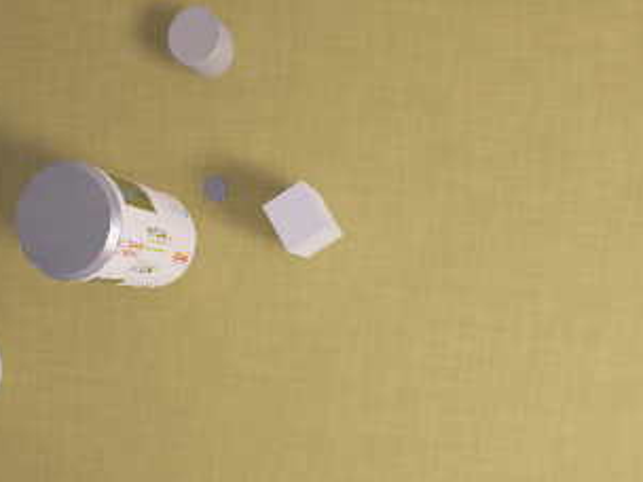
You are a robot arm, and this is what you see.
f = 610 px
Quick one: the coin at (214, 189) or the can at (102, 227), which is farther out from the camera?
the coin

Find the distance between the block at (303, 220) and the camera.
411 mm

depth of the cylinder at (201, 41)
468 mm

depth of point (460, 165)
437 mm

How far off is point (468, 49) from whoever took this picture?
446 mm

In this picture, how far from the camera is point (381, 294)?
440 mm

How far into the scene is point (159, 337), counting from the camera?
479 mm

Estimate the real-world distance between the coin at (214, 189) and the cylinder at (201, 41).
102 mm

